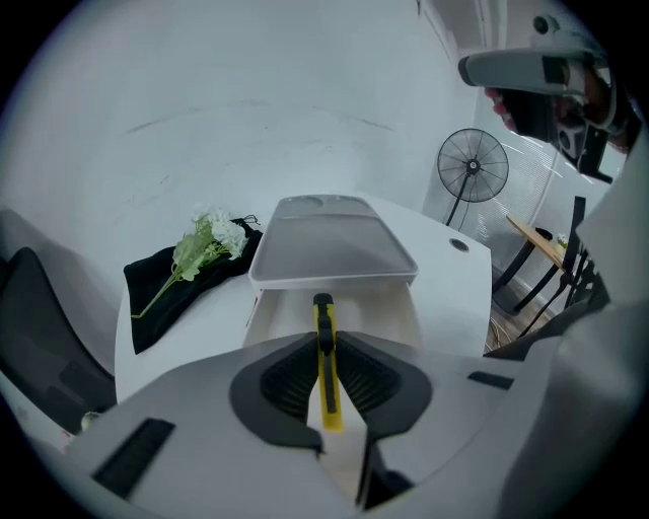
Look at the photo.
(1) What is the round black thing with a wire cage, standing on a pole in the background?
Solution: A standing fan
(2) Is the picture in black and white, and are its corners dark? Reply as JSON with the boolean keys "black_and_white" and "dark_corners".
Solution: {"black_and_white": false, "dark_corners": true}
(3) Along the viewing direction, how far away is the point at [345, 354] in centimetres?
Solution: about 9.1 centimetres
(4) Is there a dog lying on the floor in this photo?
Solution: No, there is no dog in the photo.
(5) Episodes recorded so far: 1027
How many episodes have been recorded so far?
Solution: 1027 episodes
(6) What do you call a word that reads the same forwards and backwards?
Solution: A word that reads the same in both directions is called a palindrome.
